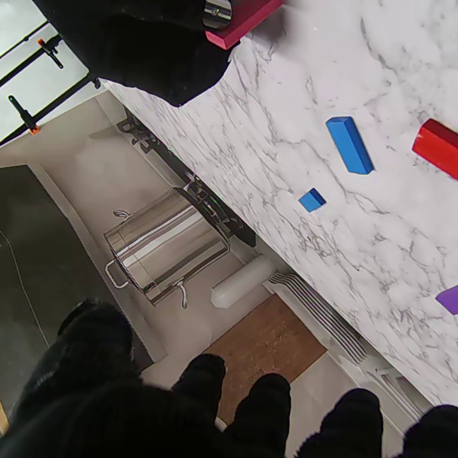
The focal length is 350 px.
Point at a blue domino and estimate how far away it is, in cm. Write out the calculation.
Pixel: (341, 126)
Endpoints: (336, 117), (364, 174)
Size in pixels = √((364 - 336)² + (174 - 117)²) = 64 px
Real size ≈ 4.5 cm
Depth = focal length × real size / size in pixels = 350 × 4.5 / 64 = 24.6 cm
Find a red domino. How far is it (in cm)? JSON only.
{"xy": [443, 147], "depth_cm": 17.1}
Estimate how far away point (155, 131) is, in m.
0.901
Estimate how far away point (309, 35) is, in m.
0.202
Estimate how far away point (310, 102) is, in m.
0.250
